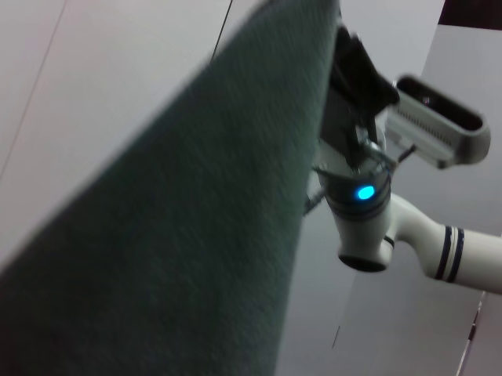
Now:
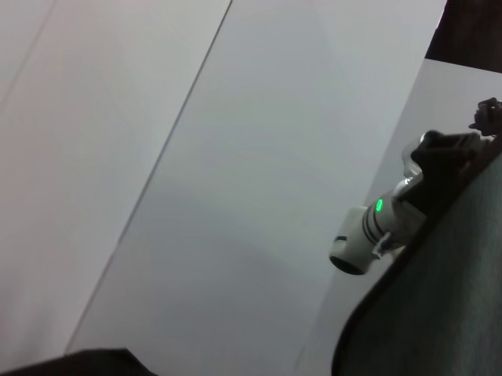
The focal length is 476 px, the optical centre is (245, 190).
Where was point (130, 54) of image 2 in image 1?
[142, 54]
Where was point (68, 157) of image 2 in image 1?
[92, 161]
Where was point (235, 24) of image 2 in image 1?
[243, 12]
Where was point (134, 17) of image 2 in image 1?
[142, 17]
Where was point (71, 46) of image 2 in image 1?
[84, 53]
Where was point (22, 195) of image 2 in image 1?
[51, 202]
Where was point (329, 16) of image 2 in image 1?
out of view
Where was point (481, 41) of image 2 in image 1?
out of view
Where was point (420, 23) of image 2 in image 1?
out of view
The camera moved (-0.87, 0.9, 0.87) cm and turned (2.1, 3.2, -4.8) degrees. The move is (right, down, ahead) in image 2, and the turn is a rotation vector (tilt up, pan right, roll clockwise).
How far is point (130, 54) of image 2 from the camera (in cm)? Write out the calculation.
Match in image 1: (142, 54)
Lens distortion: small
Without the rotation = (142, 54) rotated by (-2.1, -3.2, 4.8) degrees = (126, 62)
Disparity in y = 62 − 54 = 8 px, too small to triangulate
Depth ≈ 72.2 cm
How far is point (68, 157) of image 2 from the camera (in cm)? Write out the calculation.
Match in image 1: (92, 161)
Lens distortion: small
Without the rotation = (92, 161) rotated by (-2.1, -3.2, 4.8) degrees = (65, 164)
Disparity in y = 164 − 157 = 7 px, too small to triangulate
Depth ≈ 67.3 cm
